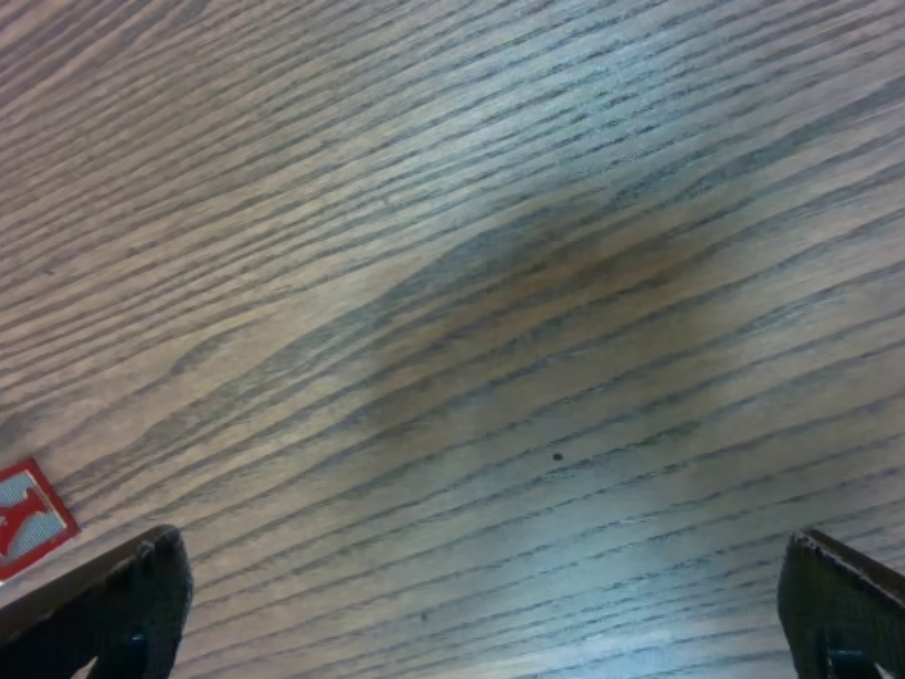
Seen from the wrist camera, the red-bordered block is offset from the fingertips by 0.140 m to the left.
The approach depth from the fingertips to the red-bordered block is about 0.070 m.
